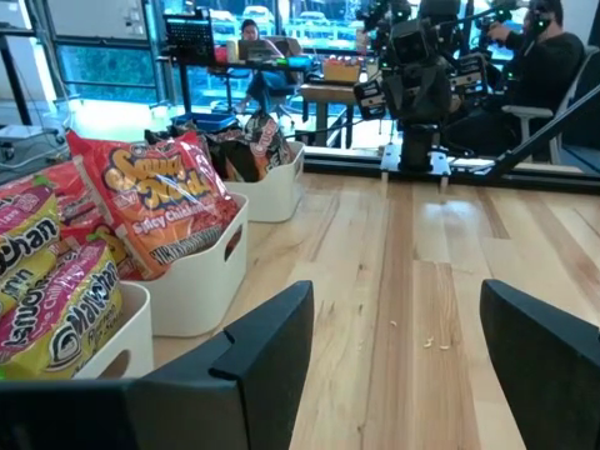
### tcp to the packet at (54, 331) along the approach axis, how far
5.4 cm.

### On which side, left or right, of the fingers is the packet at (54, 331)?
Left.

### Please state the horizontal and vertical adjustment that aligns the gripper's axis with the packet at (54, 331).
14.5 cm to the left, then 4.7 cm down.

